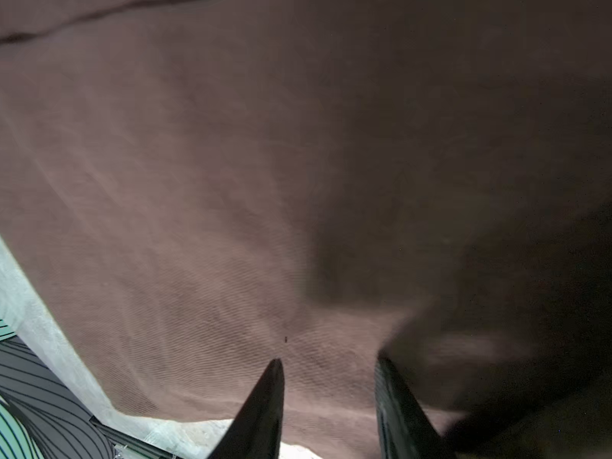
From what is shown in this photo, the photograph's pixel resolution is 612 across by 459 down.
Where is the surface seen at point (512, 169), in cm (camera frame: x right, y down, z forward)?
(4.3, -1.2, 5.0)

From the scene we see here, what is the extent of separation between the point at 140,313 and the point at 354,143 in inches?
5.53

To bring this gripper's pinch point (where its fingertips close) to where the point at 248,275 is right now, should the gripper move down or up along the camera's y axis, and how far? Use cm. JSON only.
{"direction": "up", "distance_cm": 3.3}

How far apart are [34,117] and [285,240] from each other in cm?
9.5

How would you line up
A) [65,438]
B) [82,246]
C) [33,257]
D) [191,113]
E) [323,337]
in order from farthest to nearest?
[65,438] > [33,257] > [82,246] > [323,337] > [191,113]

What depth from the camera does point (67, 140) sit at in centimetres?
9.6

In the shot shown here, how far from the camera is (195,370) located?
135mm

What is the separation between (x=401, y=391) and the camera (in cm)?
7.8

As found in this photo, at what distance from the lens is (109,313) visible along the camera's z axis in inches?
6.22

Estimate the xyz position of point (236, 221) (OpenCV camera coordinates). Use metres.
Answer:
(-0.022, -0.003, 0.086)

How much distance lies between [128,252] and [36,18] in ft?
0.253

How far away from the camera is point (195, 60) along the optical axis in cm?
6.6

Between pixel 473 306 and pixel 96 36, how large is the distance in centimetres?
12.1

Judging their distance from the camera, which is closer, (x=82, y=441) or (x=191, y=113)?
(x=191, y=113)

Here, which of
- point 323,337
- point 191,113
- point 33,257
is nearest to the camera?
point 191,113

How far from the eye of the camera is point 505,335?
0.066 m

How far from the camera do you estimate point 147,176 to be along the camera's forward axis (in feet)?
0.292

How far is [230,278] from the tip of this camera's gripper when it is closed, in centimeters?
4.9

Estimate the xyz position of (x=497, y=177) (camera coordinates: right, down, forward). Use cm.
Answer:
(4.1, -1.1, 5.2)

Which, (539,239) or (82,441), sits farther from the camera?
(82,441)

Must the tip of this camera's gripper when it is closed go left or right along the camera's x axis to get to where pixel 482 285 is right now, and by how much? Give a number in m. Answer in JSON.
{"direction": "right", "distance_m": 0.039}

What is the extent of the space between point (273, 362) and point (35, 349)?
21.08 inches

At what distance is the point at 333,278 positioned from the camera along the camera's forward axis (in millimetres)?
82

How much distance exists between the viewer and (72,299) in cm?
16.7

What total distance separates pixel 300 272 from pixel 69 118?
88mm

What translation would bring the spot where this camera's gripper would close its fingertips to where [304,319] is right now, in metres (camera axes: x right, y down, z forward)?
(-0.008, -0.018, 0.001)

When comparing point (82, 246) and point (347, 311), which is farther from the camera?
point (82, 246)
